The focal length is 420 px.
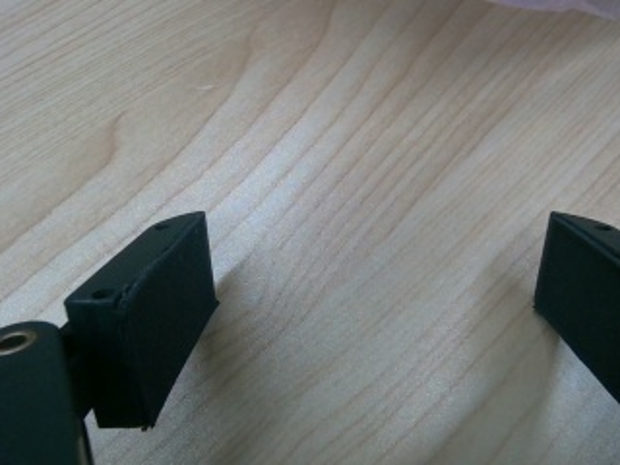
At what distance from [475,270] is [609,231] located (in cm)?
3.3

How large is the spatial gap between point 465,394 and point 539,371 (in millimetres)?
18

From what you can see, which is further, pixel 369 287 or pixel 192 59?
pixel 192 59

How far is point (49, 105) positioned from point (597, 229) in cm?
15.2

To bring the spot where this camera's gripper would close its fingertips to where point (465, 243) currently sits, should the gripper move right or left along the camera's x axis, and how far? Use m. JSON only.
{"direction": "right", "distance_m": 0.022}

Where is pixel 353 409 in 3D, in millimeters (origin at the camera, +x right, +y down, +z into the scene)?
(10, 38, 90)

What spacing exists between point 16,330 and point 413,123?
4.15 inches

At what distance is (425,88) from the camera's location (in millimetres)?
129

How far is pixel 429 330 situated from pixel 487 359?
0.56 inches

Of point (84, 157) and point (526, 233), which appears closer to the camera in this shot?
point (526, 233)

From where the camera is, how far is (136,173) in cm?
12.2

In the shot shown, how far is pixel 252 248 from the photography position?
0.109 metres

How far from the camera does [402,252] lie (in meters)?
0.105

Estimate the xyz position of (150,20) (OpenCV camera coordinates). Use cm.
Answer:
(-5.6, -7.4, 15.1)

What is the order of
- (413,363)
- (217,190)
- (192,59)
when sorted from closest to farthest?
(413,363), (217,190), (192,59)

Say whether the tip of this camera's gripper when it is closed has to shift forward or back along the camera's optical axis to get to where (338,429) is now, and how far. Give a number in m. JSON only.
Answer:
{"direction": "back", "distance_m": 0.024}

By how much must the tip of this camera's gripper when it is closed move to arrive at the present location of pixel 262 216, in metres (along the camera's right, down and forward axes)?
(-0.030, -0.012, 0.001)

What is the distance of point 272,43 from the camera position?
0.465 ft

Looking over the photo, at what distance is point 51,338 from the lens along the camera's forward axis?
0.063 meters

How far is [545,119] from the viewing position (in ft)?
0.396

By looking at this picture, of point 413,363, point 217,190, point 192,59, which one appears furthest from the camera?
point 192,59

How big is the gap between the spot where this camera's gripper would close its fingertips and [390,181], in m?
0.022

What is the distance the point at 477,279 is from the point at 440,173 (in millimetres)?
32

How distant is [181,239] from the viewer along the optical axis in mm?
79

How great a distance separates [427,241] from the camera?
0.106m

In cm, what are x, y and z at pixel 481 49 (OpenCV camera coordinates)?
(5.7, -6.1, 13.5)

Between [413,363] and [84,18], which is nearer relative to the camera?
[413,363]
